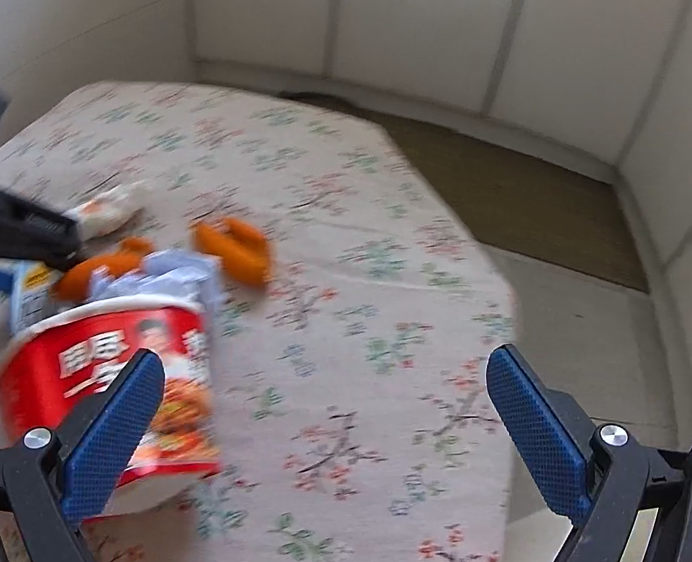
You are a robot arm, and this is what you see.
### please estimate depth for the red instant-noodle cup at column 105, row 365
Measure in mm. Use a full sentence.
Measured from the camera, the red instant-noodle cup at column 105, row 365 is 148 mm away.

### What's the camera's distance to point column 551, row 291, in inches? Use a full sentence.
In this image, the depth of point column 551, row 291 is roughly 26.6 in.

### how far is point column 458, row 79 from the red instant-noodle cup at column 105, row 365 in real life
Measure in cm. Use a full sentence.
As the crow flies, the red instant-noodle cup at column 105, row 365 to point column 458, row 79 is 93.2 cm.

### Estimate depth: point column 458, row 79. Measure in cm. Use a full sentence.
The depth of point column 458, row 79 is 83.7 cm.

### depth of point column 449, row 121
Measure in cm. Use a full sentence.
In this image, the depth of point column 449, row 121 is roughly 94.3 cm.

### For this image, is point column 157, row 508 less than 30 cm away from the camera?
yes

